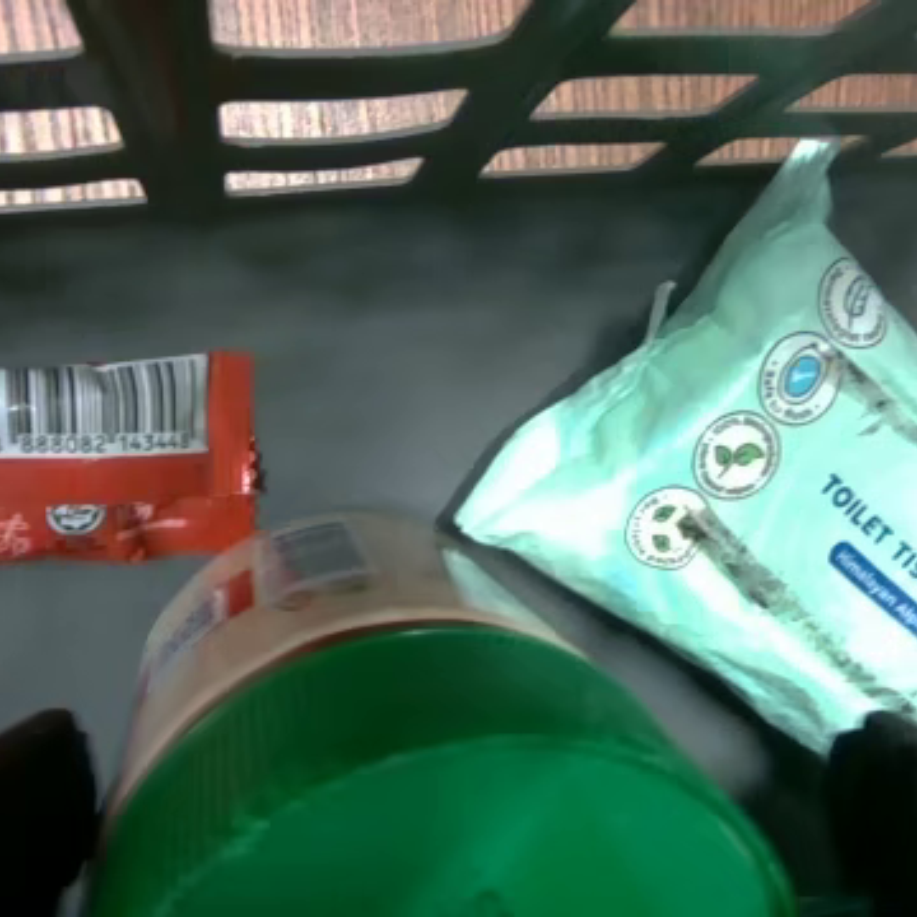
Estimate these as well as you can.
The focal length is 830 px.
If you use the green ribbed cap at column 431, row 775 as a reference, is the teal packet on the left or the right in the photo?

right

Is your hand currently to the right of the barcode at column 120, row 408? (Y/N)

Y

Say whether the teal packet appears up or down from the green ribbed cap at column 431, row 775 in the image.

up

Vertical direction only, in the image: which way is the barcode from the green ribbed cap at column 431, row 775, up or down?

up

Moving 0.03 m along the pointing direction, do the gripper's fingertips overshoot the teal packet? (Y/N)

N

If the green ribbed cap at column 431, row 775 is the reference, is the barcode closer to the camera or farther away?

farther

